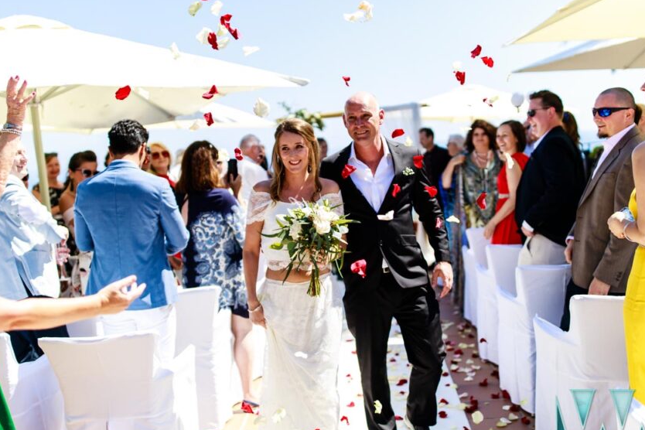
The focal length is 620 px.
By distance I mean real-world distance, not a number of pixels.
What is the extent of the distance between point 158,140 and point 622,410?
5.21 meters

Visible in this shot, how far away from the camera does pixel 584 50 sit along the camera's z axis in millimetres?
7545

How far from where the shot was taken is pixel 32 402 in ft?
11.4

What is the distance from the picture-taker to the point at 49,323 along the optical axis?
1.76 metres

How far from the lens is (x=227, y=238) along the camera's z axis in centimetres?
477

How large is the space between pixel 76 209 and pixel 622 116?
11.1 ft

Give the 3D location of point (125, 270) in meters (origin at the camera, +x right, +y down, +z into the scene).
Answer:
(-1.19, 0.34, 3.76)

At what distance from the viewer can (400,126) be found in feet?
52.7

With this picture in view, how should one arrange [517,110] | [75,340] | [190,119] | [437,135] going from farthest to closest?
[437,135]
[190,119]
[517,110]
[75,340]

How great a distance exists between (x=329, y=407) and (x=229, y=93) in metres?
2.53

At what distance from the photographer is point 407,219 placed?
3667 mm

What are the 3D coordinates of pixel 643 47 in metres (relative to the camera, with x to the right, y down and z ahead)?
(3.78, -1.97, 7.39)

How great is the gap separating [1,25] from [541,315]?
4.42 metres

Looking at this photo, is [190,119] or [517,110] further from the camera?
[190,119]

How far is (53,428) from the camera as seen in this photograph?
3648mm

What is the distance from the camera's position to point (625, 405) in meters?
2.85

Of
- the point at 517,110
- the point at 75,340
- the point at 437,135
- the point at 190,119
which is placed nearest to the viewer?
the point at 75,340

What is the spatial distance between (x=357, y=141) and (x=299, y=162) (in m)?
0.41

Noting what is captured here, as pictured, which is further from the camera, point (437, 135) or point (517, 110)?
point (437, 135)

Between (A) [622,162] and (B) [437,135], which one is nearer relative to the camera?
(A) [622,162]

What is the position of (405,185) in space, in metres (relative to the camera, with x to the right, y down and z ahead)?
(0.48, -0.17, 3.62)

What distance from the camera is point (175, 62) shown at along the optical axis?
14.2 ft

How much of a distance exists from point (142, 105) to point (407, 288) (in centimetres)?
480
